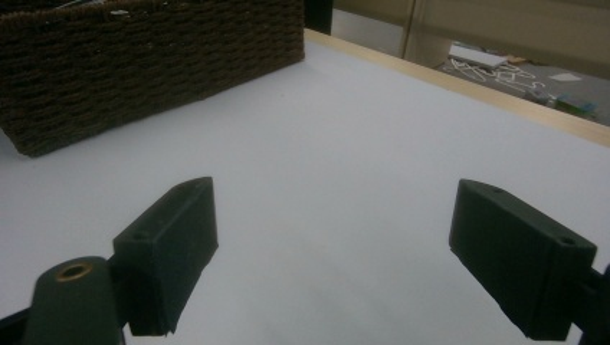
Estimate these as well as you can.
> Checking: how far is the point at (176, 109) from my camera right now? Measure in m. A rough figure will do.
Roughly 0.38 m from the viewpoint.
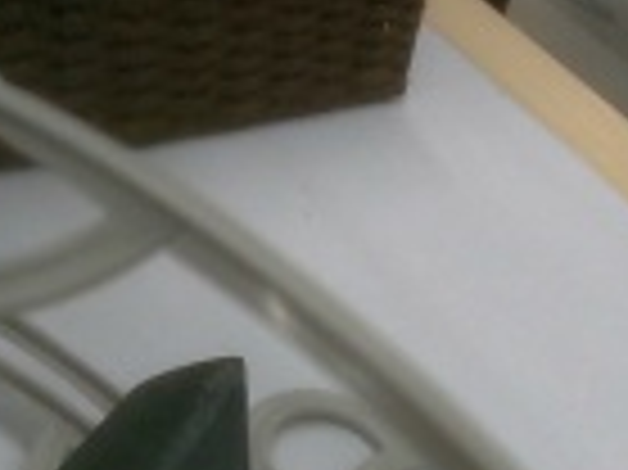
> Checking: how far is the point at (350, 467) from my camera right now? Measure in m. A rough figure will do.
Roughly 0.34 m from the viewpoint.
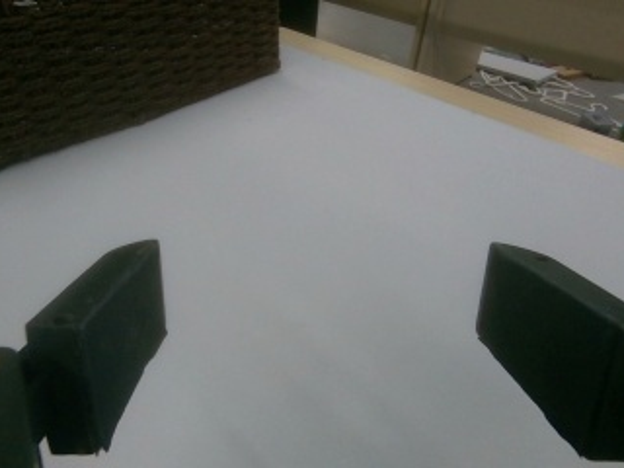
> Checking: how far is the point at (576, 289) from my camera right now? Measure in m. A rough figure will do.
Roughly 0.08 m from the viewpoint.
